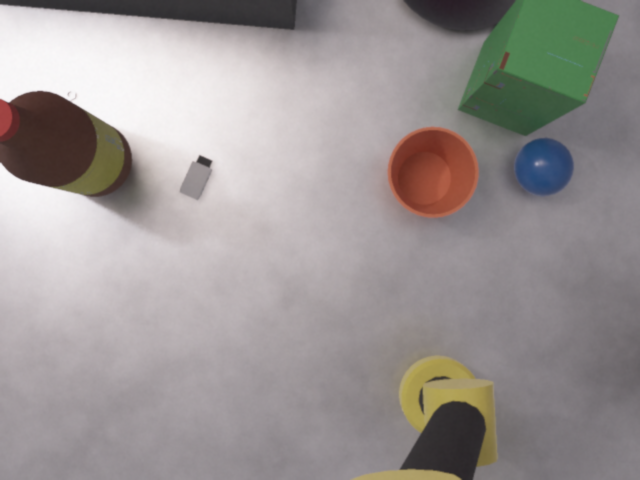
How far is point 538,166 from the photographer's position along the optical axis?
89.8 centimetres

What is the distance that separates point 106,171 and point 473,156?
0.335 meters

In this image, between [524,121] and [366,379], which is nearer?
[524,121]

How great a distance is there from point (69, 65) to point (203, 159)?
0.542 ft

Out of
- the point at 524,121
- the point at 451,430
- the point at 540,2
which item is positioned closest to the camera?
the point at 451,430

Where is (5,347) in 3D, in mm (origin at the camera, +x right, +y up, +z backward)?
(-314, -107, -950)

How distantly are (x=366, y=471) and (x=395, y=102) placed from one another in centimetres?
37.0

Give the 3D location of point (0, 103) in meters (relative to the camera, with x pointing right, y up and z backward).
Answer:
(-0.219, 0.093, -0.652)

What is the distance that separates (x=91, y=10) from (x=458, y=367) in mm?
503

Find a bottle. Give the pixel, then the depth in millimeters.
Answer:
[61,145], 740 millimeters

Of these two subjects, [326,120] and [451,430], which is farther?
[326,120]

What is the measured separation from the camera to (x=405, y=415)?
3.013ft

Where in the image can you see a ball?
(544, 167)

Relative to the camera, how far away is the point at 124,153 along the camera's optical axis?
91.5cm

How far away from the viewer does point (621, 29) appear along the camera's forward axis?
95.4 centimetres

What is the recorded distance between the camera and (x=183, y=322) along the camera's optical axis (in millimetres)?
951

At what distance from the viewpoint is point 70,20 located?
0.954m

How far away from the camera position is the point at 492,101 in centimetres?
85.5

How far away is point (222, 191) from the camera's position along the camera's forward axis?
3.124 ft
